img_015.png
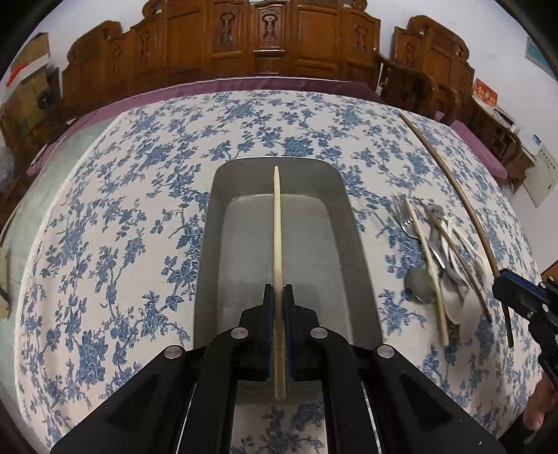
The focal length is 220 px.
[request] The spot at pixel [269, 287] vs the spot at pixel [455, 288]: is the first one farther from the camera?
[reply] No
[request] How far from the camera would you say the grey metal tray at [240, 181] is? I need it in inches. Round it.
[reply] 9 inches
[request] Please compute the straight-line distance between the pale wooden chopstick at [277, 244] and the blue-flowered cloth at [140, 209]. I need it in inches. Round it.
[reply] 8 inches
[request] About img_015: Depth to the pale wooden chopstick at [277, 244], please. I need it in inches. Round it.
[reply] 5 inches
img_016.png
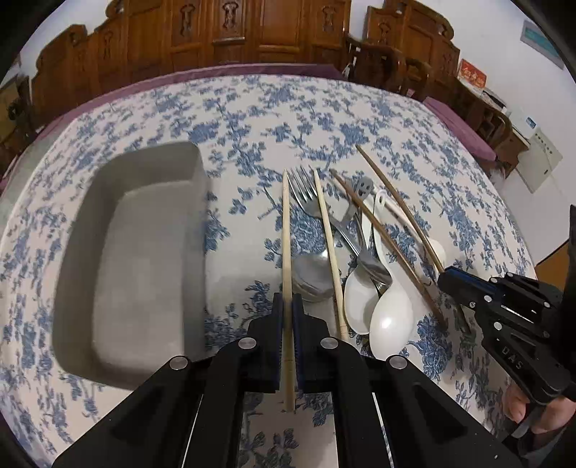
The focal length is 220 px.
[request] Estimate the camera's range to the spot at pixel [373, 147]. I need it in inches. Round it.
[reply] 12 inches
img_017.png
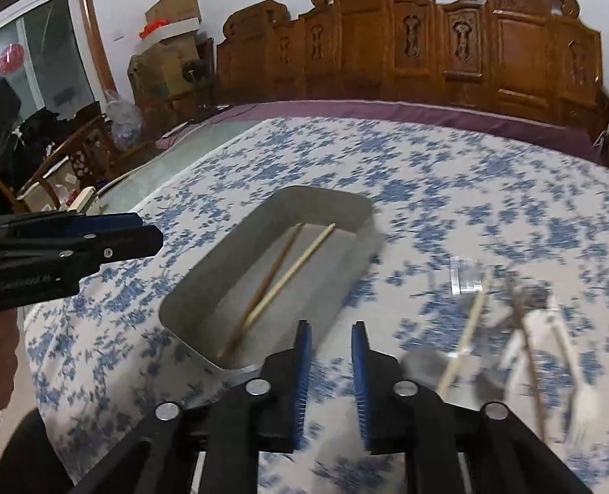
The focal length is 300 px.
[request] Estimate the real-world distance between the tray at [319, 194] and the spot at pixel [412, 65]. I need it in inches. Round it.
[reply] 43 inches
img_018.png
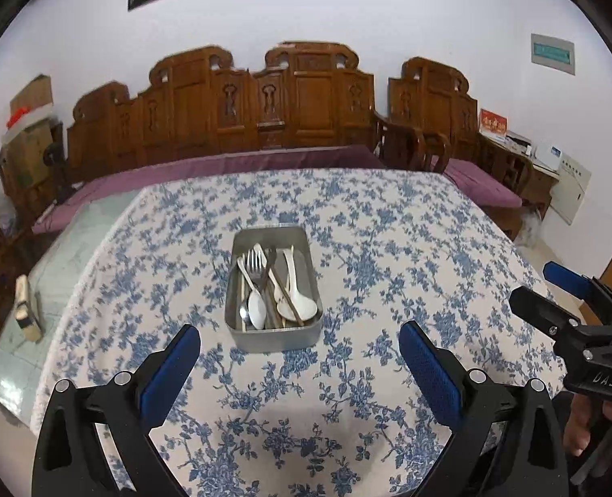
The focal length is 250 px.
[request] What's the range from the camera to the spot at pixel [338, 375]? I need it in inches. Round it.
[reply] 11 inches
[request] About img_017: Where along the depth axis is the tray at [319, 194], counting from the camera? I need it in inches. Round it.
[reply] 13 inches
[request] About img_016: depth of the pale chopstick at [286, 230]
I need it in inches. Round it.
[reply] 8 inches
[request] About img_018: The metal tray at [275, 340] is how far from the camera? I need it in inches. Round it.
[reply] 11 inches
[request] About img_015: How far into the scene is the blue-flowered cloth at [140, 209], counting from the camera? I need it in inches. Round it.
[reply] 9 inches
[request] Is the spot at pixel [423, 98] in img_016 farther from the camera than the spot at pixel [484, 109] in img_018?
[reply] No
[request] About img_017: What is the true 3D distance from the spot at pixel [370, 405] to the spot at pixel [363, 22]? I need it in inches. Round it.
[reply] 58 inches
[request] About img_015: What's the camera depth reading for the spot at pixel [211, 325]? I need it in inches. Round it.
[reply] 6 inches
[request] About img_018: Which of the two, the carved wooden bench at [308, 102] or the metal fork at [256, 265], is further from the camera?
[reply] The carved wooden bench
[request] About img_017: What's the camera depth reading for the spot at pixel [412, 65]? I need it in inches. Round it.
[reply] 40 inches
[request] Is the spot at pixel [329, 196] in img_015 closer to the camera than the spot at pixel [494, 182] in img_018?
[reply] Yes
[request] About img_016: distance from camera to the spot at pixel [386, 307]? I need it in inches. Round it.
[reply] 6 inches
